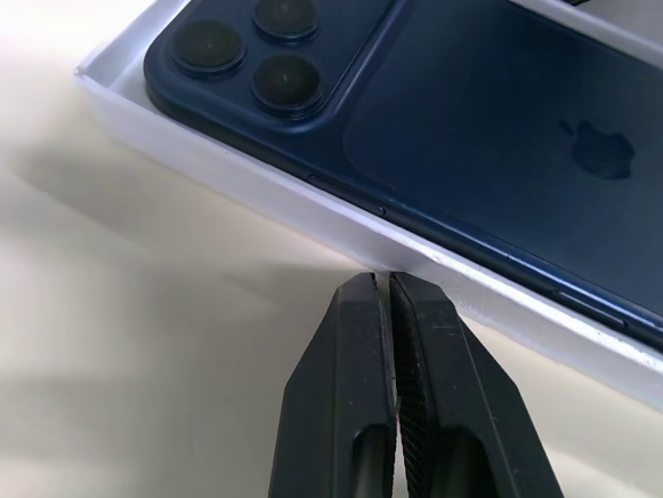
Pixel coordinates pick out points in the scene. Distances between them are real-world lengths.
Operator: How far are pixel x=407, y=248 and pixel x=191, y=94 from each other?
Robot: 5.4 cm
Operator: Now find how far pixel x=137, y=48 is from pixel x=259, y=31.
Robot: 3.0 cm
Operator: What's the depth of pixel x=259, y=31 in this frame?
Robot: 10.0 cm
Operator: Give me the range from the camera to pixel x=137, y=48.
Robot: 10.5 cm
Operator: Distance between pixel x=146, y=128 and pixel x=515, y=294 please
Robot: 8.3 cm
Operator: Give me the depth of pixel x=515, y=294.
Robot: 8.6 cm
